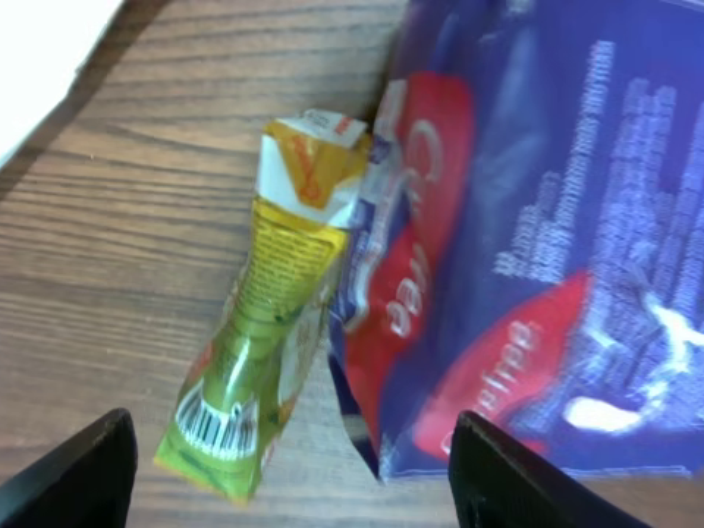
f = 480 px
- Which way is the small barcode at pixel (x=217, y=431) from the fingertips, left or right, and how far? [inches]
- left: 1.0 inches
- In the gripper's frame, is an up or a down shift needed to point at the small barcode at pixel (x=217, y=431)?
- down
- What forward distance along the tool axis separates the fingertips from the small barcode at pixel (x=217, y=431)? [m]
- 0.048 meters
